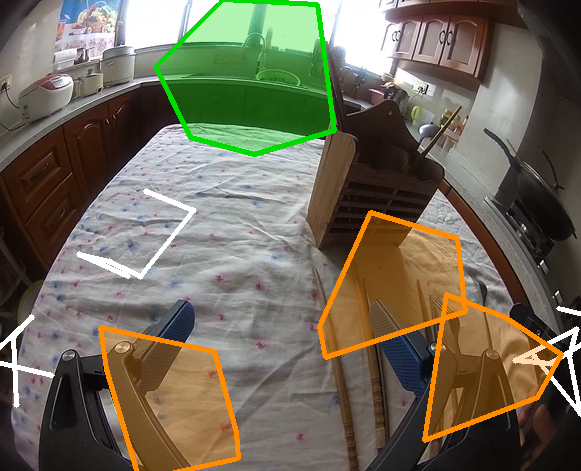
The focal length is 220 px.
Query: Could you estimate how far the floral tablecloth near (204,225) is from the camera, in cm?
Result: around 26.4 cm
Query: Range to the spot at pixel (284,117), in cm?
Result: around 126.0 cm
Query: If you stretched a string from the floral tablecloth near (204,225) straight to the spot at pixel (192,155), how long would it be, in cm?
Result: around 20.4 cm
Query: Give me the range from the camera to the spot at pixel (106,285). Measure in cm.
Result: around 17.7 cm
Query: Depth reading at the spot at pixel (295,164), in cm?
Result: around 42.5 cm
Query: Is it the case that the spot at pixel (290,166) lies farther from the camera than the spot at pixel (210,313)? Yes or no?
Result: yes
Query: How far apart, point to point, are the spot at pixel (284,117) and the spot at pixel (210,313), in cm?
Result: around 135.3 cm
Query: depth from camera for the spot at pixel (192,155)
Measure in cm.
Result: around 38.8 cm
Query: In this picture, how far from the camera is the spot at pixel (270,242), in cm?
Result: around 26.4 cm
